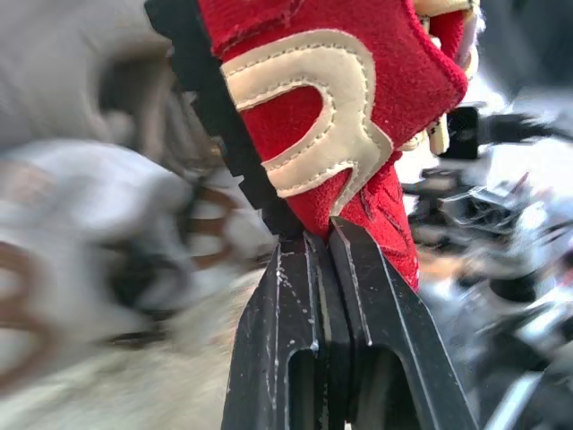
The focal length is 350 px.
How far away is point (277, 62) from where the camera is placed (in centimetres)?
7.1

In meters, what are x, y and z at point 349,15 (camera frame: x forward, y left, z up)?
(0.068, -0.012, 0.039)

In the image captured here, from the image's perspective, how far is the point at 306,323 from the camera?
0.195 ft

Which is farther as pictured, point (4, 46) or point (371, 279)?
point (4, 46)

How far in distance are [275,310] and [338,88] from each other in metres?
0.046

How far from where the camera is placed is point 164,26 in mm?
75

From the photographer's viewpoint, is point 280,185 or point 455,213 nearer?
point 280,185

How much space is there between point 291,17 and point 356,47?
0.014 metres

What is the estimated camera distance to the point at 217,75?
0.076m

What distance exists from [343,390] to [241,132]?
57 millimetres

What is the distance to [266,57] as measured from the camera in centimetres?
7.1

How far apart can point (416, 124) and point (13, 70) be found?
0.521 feet

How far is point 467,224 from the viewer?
22.8 centimetres

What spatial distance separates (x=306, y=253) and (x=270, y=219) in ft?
0.063

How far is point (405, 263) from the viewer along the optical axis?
0.130 m

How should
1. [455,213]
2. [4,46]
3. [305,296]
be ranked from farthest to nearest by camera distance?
[455,213]
[4,46]
[305,296]

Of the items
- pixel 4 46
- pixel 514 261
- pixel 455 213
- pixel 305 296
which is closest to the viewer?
pixel 305 296

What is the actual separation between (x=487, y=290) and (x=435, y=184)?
0.646ft

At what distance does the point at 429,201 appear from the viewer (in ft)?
0.795

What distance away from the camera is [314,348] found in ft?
0.185

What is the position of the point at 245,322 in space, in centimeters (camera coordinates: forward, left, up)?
(6.6, 0.8, -2.0)

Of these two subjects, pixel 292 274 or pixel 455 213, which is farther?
pixel 455 213

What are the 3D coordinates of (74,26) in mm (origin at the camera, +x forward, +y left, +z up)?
(143, 88, 77)
